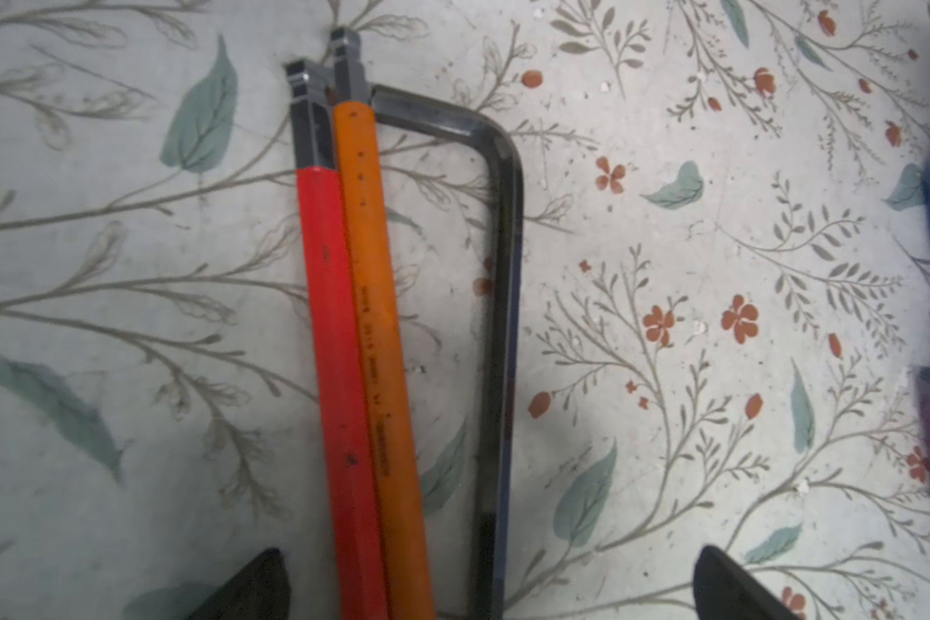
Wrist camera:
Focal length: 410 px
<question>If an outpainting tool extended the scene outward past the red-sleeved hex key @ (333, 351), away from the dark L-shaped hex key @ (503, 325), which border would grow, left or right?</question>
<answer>Left</answer>
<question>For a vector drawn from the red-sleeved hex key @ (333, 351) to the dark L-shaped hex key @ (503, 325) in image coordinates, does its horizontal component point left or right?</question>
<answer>Right</answer>
